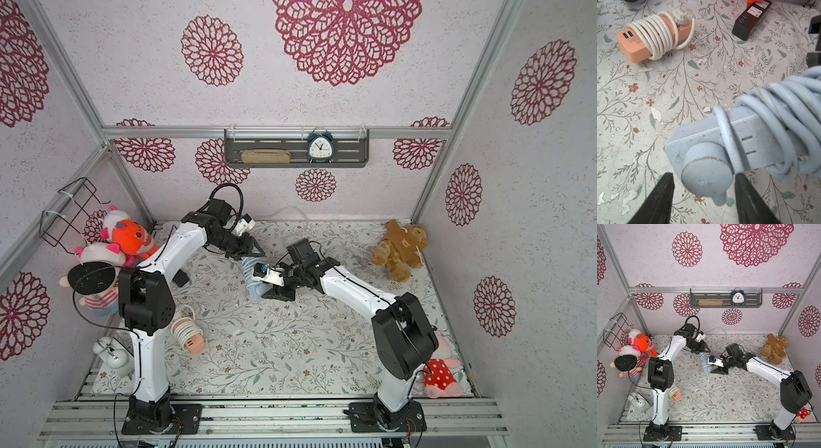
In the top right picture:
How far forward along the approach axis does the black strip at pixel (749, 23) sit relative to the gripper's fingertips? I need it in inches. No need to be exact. Counting only the direction the gripper points, the black strip at pixel (749, 23) is ahead of the jaw tips by 14 in.
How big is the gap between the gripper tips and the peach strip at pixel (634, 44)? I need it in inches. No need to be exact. From the fingertips, the distance to the peach strip at pixel (634, 44) comes to 10 in.
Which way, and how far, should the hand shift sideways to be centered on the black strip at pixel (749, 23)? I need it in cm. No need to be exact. The horizontal offset in the image from the tool tip to the black strip at pixel (749, 23) is 12 cm to the right.
